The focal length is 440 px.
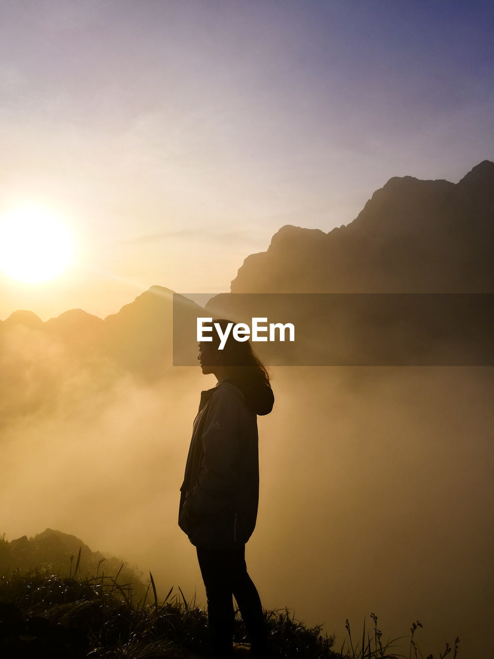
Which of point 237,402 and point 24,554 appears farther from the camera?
point 24,554

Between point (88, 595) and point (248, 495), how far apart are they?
271cm

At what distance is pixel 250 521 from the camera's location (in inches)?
117

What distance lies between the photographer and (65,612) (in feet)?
12.3

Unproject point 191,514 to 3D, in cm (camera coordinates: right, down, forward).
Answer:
(-35, 118, 277)

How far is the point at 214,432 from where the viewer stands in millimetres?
2760

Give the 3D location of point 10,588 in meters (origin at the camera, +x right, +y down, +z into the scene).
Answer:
(-2.39, 2.61, 4.40)

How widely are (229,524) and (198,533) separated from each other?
0.20m

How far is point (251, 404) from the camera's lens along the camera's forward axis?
301 cm

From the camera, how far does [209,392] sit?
3.05 meters

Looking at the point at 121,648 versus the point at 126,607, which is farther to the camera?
the point at 126,607

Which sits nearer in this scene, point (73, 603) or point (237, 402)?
point (237, 402)

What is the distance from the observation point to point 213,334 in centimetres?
326

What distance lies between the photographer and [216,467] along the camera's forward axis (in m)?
2.72

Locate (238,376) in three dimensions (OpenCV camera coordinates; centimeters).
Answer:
(-6, 33, 309)

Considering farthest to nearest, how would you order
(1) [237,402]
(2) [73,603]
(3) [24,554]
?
(3) [24,554]
(2) [73,603]
(1) [237,402]

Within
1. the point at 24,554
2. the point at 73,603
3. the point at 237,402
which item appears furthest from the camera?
the point at 24,554

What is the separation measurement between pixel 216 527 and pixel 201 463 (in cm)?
41

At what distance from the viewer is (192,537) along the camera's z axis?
276cm

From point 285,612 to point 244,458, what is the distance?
2.63 metres

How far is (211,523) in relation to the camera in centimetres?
278

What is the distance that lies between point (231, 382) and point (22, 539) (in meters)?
32.0

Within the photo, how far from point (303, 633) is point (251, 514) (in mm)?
2185
